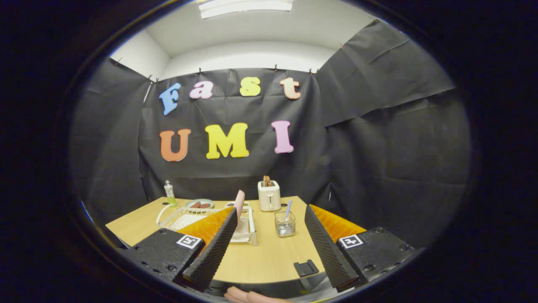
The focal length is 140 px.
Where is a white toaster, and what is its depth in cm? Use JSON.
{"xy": [269, 195], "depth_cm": 74.1}
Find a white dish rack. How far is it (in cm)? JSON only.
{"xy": [180, 216], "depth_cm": 53.5}
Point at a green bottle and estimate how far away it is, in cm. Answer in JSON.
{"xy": [170, 193], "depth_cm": 67.8}
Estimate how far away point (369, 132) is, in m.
0.680
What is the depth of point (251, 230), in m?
0.407
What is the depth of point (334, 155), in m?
1.088
